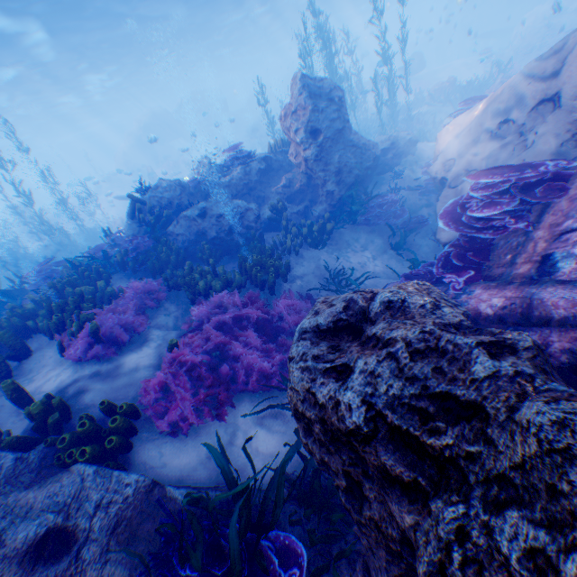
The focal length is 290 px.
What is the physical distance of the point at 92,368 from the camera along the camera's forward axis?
16.9 ft

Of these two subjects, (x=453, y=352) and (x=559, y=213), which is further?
(x=559, y=213)

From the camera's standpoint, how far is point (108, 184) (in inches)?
1457

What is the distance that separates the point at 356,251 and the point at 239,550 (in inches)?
296

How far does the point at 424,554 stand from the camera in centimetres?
140

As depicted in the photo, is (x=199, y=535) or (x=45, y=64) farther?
(x=45, y=64)

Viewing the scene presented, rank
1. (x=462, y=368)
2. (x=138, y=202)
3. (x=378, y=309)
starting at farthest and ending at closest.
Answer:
(x=138, y=202) → (x=378, y=309) → (x=462, y=368)

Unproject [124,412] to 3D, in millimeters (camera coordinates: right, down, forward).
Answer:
(-2232, 1691, 3936)

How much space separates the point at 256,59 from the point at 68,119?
111 feet

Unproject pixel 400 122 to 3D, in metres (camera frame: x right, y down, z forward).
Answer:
(8.10, -12.01, 20.83)

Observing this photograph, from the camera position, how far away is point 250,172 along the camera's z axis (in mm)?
10664

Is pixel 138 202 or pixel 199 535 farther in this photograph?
pixel 138 202

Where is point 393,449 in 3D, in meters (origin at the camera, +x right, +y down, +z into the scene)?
(0.63, 0.97, 1.74)

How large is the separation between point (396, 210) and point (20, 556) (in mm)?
10110

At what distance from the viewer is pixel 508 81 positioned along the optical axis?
20.5ft

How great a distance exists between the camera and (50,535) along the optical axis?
279 centimetres

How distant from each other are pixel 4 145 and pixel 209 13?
1678 inches

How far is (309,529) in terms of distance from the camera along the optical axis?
10.3 feet

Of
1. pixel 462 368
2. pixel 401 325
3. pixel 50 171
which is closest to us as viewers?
pixel 462 368

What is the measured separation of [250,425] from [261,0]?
3689 centimetres

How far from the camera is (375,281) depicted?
7.96 m

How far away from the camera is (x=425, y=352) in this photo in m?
1.95

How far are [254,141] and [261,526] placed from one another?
44418 millimetres
